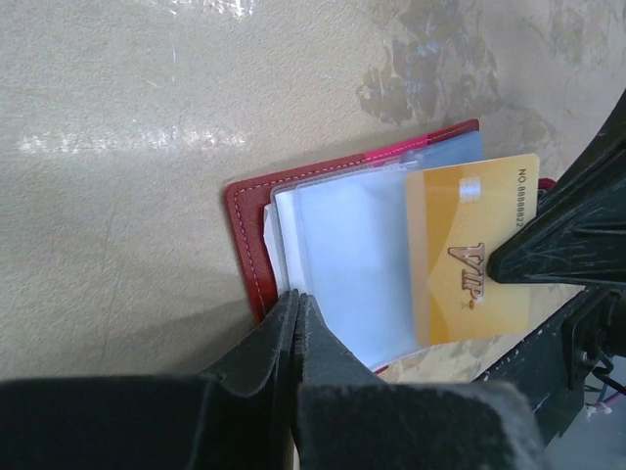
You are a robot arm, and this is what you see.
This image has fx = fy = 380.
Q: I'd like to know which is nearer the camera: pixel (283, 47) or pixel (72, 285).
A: pixel (72, 285)
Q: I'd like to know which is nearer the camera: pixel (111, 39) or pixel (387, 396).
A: pixel (387, 396)
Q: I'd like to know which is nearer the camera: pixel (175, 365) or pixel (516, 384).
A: pixel (175, 365)
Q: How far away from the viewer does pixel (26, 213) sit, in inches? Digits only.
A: 4
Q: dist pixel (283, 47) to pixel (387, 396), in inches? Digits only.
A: 6
